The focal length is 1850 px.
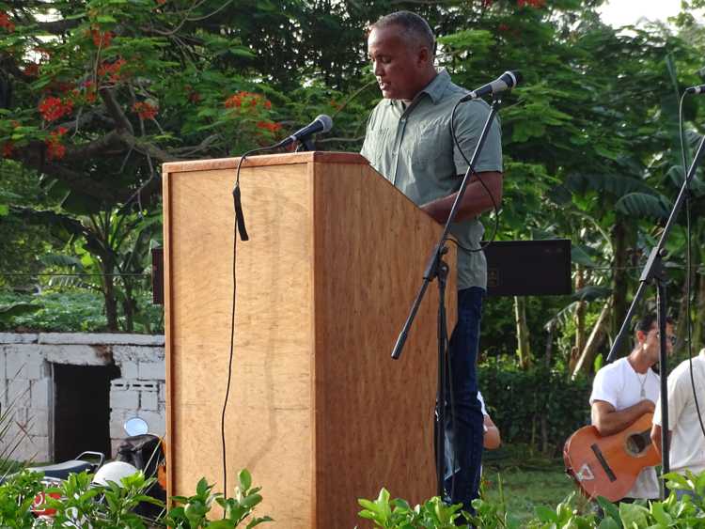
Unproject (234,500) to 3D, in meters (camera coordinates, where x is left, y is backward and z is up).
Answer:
(0.28, -4.37, -0.56)

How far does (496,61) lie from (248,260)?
13.1 metres

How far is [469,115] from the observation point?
593cm

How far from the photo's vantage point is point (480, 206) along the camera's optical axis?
5.72 m

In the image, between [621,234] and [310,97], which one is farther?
[621,234]

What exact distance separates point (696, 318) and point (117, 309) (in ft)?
25.6

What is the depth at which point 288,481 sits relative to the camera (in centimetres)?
490

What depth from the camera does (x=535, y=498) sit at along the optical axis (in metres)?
17.5

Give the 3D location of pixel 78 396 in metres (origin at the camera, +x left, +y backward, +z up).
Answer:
(3.06, -20.61, -1.48)

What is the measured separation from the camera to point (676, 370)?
390 inches

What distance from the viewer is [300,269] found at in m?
4.90

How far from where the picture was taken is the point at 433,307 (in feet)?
17.8

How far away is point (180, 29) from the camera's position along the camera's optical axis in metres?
17.3

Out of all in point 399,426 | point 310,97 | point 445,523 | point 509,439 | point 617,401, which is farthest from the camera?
point 509,439

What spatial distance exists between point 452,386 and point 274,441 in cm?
79

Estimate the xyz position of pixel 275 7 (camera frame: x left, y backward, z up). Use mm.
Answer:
(739, -17834, 2486)

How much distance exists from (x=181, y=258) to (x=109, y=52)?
32.9 feet

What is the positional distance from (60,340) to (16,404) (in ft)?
2.77

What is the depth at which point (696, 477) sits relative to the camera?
3942 mm

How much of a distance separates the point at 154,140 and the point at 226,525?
1373cm

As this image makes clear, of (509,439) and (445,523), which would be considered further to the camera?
(509,439)

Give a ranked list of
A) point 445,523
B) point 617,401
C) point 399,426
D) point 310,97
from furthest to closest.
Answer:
point 310,97 > point 617,401 > point 399,426 > point 445,523

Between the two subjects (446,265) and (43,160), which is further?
(43,160)
